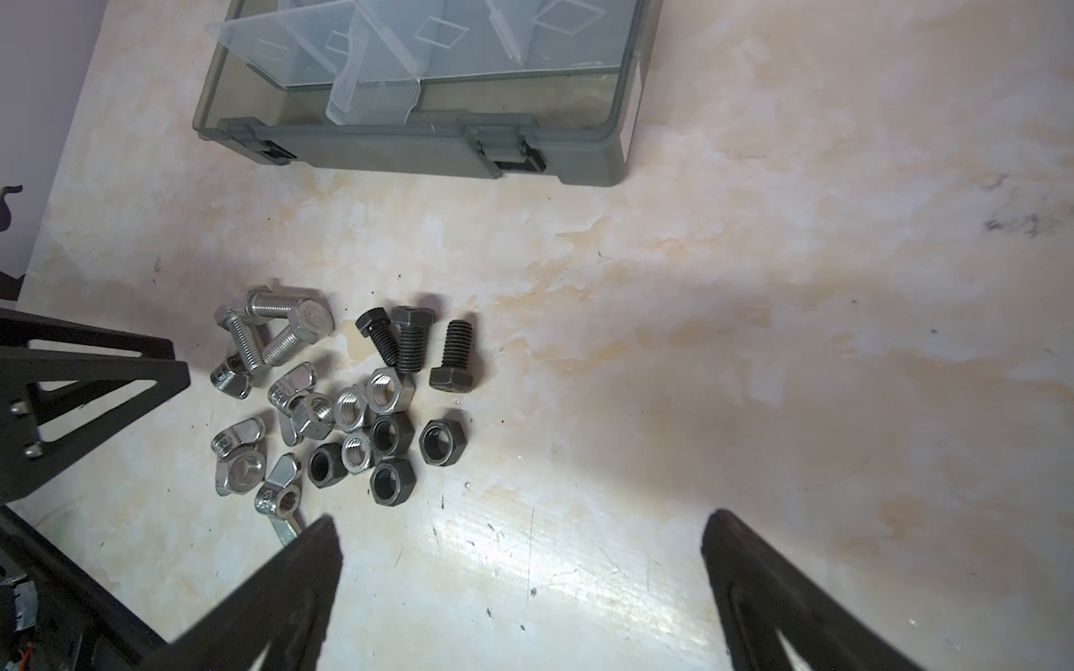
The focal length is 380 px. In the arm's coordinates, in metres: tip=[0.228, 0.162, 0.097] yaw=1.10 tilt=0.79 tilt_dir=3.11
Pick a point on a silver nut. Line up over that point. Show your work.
Silver nut: pixel (389, 392)
Where the gripper would land: (594, 480)
Gap right in the picture ≈ -0.118 m
Gap up in the picture ≈ 0.040 m
Picture right, in the arm's axes = (cos(yaw), sin(yaw)) = (cos(1.10), sin(1.10)) = (0.454, 0.891)
Picture up, in the arm's axes = (-sin(yaw), cos(yaw)) = (-0.891, 0.454)
Move = gap right * picture right + gap up * picture up = -0.118 * (0.454, 0.891) + 0.040 * (-0.891, 0.454) = (-0.089, -0.087) m
Goal = tip + move = (0.228, 0.162) + (-0.089, -0.087) = (0.139, 0.075) m
Length of the move = sqrt((-0.089)^2 + (-0.087)^2) = 0.124 m
Already lined up (within 0.02 m)? 0.124 >= 0.02, so no
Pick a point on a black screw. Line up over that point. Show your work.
Black screw: pixel (375, 325)
Where the gripper would land: (594, 480)
Gap right in the picture ≈ -0.120 m
Gap up in the picture ≈ 0.075 m
Picture right, in the arm's axes = (cos(yaw), sin(yaw)) = (cos(1.10), sin(1.10)) = (0.454, 0.891)
Picture up, in the arm's axes = (-sin(yaw), cos(yaw)) = (-0.891, 0.454)
Move = gap right * picture right + gap up * picture up = -0.120 * (0.454, 0.891) + 0.075 * (-0.891, 0.454) = (-0.121, -0.073) m
Goal = tip + move = (0.228, 0.162) + (-0.121, -0.073) = (0.107, 0.089) m
Length of the move = sqrt((-0.121)^2 + (-0.073)^2) = 0.141 m
Already lined up (within 0.02 m)? 0.141 >= 0.02, so no
